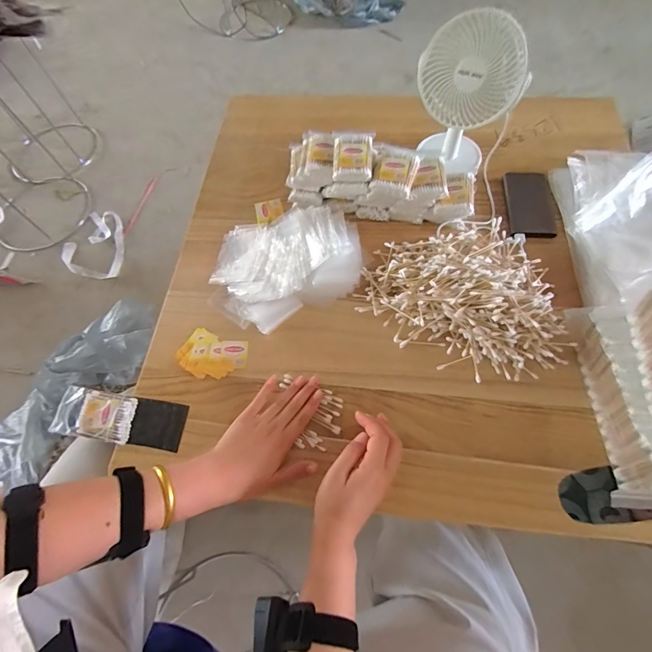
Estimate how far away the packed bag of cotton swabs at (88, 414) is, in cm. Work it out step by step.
Edges: (57, 408), (133, 420)
Real span ≈ 10.6 cm
Span in the image = √((133 − 57)² + (420 − 408)²) = 77 px
Focal length ≈ 370 px
Distance = focal length × real span ÷ span in the image = 370 × 10.6 ÷ 77 = 50.9 cm
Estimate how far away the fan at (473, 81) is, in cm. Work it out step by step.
Edges: (504, 10), (420, 151)
Real span ≈ 25.6 cm
Span in the image = √((504 − 420)² + (151 − 10)²) = 164 px
Distance = focal length × real span ÷ span in the image = 370 × 25.6 ÷ 164 = 57.8 cm
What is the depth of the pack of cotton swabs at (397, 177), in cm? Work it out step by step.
Edges: (370, 193), (419, 158)
Real span ≈ 9.0 cm
Span in the image = √((419 − 370)² + (193 − 158)²) = 60 px
Distance = focal length × real span ÷ span in the image = 370 × 9.0 ÷ 60 = 55.5 cm
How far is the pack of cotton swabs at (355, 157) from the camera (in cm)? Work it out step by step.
Edges: (353, 133), (353, 182)
Real span ≈ 7.4 cm
Span in the image = 182 − 133 = 49 px
Distance = focal length × real span ÷ span in the image = 370 × 7.4 ÷ 49 = 55.9 cm
